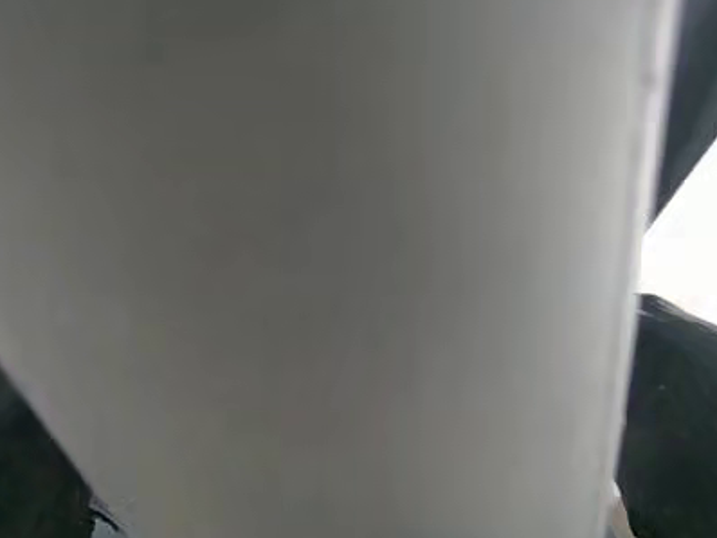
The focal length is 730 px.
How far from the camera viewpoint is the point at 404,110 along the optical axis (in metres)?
0.046

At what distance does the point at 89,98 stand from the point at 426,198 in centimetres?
2.2

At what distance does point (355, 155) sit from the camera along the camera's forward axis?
0.151ft

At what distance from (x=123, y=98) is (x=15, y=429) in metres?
0.036

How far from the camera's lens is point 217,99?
0.043 m

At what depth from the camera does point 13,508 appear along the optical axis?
61mm

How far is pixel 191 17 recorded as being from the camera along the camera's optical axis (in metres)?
0.041

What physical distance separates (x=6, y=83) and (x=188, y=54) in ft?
0.035

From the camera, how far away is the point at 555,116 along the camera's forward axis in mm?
50

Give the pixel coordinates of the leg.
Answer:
[245,195]

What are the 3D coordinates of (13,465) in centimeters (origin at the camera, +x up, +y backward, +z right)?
(-1.7, -6.1, -3.0)

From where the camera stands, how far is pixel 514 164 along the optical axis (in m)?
0.050

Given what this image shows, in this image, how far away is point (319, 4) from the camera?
1.64 inches

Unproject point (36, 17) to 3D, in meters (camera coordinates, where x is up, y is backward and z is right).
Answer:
(0.014, -0.039, -0.018)

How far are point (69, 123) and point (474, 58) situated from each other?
0.025 meters
